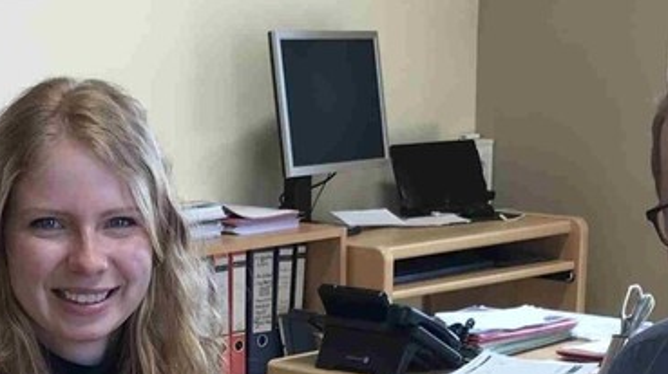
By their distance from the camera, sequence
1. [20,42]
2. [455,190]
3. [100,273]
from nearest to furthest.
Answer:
[100,273] → [20,42] → [455,190]

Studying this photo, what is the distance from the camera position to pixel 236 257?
11.7 feet

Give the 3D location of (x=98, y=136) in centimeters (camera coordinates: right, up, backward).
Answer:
(-25, 5, -159)

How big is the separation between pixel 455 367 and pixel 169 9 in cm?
166

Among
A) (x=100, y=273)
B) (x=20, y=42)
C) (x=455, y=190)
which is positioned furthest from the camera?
(x=455, y=190)

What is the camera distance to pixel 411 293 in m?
3.78

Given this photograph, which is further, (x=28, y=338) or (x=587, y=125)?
(x=587, y=125)

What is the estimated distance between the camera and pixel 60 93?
164 cm

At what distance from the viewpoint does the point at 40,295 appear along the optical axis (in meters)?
1.60

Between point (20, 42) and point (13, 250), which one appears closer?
point (13, 250)

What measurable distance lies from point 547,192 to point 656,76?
52 cm

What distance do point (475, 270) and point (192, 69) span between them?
926mm

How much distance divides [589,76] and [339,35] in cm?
88

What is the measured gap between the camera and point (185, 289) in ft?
5.56

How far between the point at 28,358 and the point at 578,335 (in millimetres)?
1292

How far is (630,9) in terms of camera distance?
14.3 feet

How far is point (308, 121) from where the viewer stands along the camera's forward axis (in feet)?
12.8

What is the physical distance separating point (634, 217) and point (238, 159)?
1.22 meters

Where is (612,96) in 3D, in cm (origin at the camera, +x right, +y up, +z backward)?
(83, 27, -440)

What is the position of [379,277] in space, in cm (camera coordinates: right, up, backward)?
(11, -23, -372)

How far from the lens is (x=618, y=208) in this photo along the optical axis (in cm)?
442

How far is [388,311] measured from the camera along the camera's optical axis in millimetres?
2407

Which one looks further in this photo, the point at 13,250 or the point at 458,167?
the point at 458,167
